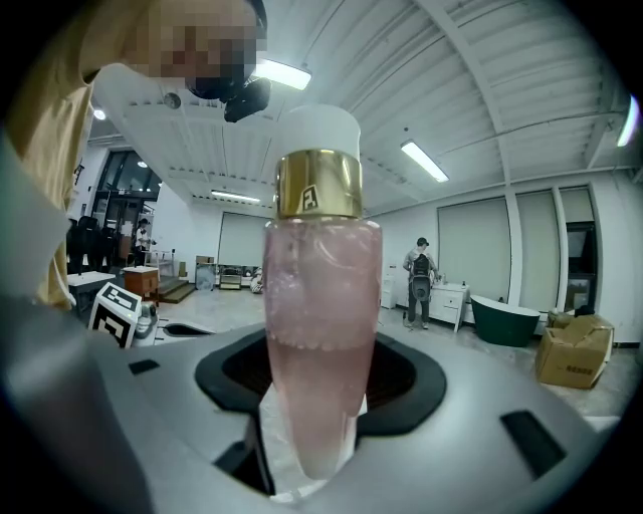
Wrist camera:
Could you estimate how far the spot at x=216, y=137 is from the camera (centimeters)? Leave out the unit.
166.6
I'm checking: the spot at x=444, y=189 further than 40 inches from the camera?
yep
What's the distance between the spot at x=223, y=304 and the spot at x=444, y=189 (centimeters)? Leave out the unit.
543.9
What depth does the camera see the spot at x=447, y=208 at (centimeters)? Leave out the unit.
268.8
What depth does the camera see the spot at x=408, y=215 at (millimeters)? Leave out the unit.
3520
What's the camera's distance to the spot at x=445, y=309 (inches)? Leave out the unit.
87.6
